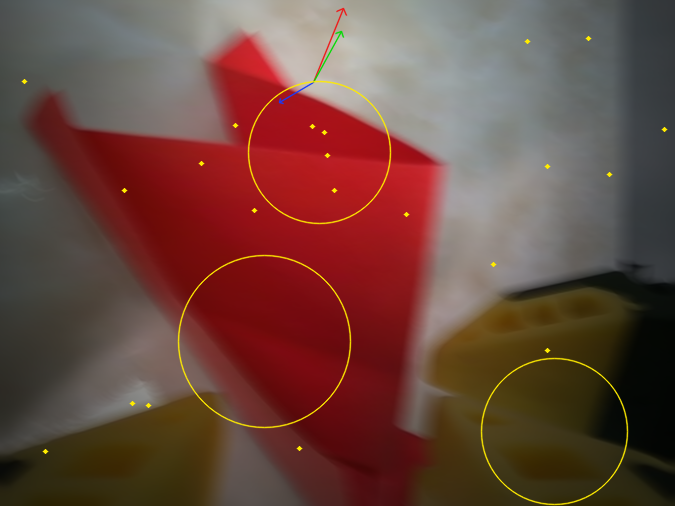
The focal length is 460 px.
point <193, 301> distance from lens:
10.0 centimetres.
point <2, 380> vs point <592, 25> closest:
Point <2, 380>.
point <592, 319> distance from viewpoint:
12.6 centimetres.
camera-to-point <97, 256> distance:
10.4 centimetres.
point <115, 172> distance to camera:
9.2 centimetres.
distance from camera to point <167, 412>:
8.0 centimetres.
